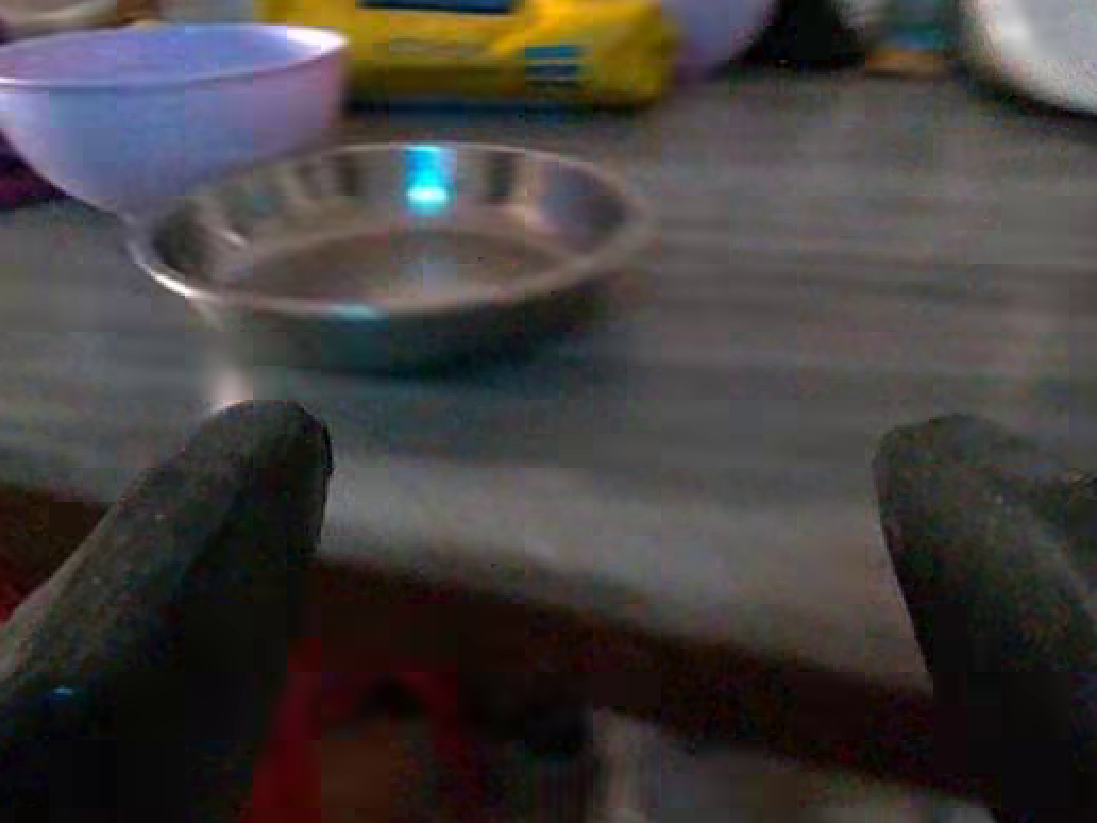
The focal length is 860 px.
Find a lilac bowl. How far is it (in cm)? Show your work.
Location: (126, 115)
Edges: (5, 133), (341, 103)
Apparent size = sqrt((341 - 5)^2 + (133 - 103)^2) = 337 px
Actual size: about 11.8 cm
Distance = focal length * actual size / apparent size = 860 * 11.8 / 337 = 30.1 cm
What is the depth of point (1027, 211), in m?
0.31
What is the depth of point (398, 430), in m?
0.19
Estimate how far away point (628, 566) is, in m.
0.15
